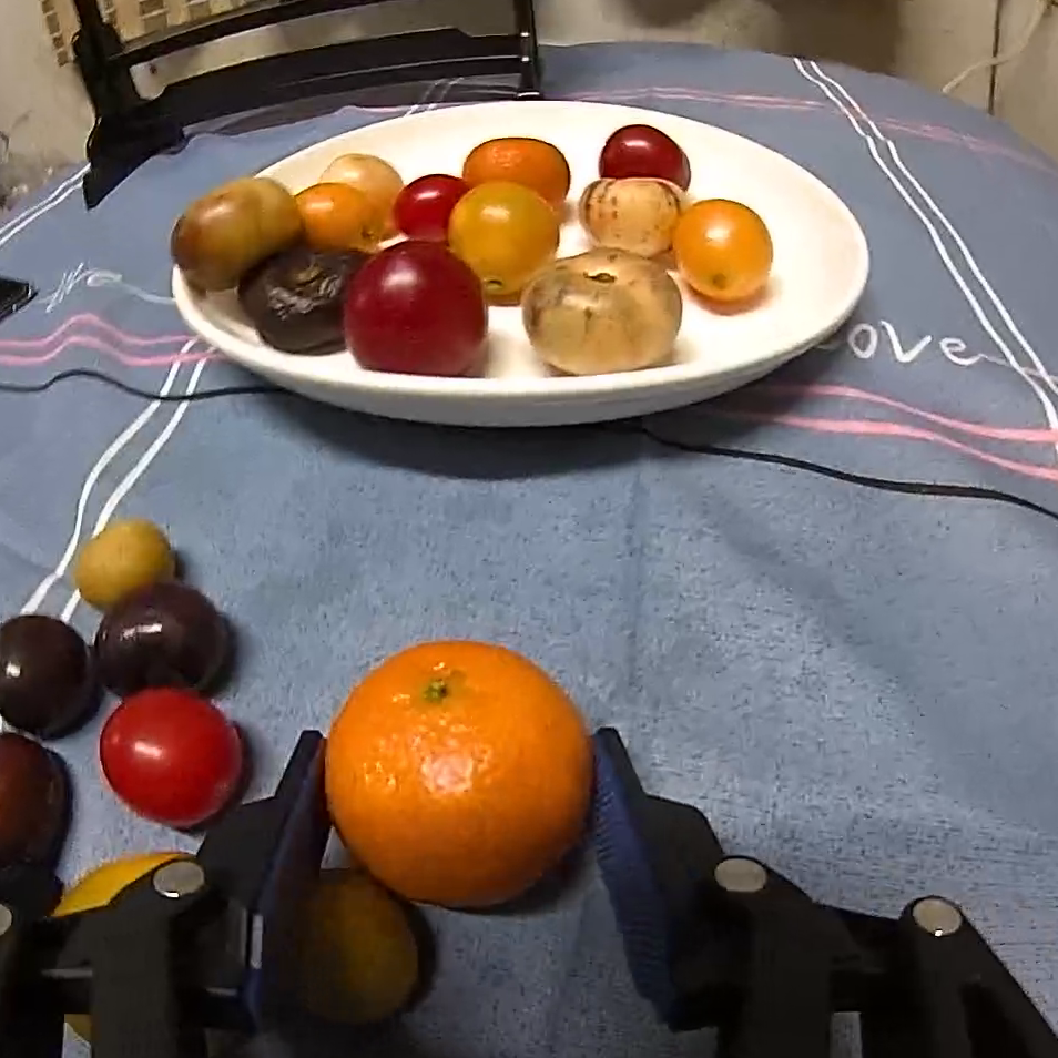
- Grasp planning: width of the orange? Measure in centimetres. Just the number.
= 4.3
- If I'm looking through this camera, how far away is the small orange-yellow fruit? Measure in centimetres. Just the number.
= 9.7
- How far from the small orange-yellow fruit at column 357, row 945 is the dark wooden stand at column 307, row 63? Measure in centimetres. Just the number.
= 54.2
- Which one is less deep in the scene, the dark wooden stand or the orange?
= orange
